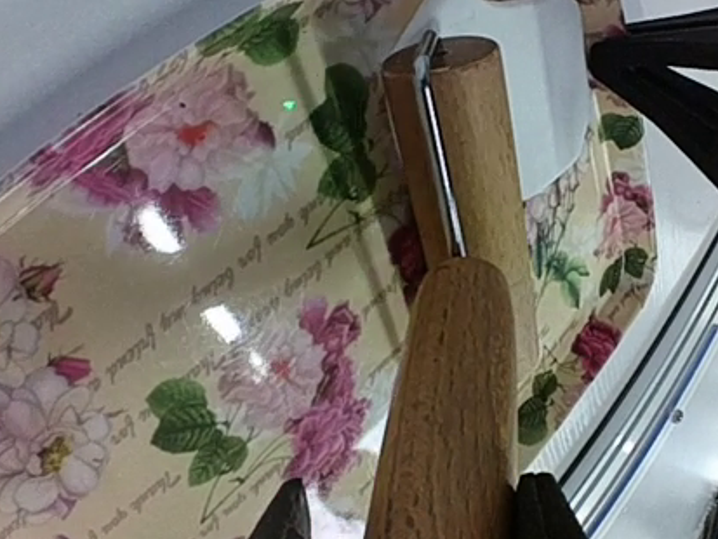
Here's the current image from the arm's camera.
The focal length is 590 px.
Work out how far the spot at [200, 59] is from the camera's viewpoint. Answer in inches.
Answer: Close to 4.7in.
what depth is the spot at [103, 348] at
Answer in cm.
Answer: Maybe 12.6cm.
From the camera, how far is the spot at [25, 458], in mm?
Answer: It's roughly 120mm from the lens.
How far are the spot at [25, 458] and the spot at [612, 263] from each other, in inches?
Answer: I'd say 10.1in.
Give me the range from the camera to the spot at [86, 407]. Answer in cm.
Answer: That's 12.7cm.
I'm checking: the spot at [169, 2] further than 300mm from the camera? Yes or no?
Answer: no
